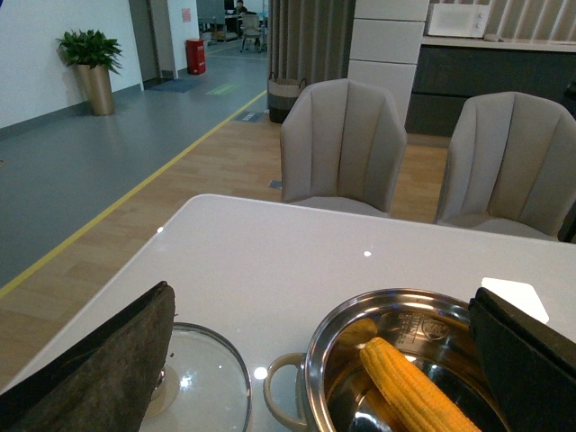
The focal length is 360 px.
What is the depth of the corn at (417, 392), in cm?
35.2
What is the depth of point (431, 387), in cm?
35.1
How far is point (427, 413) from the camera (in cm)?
32.8
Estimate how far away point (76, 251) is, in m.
1.95
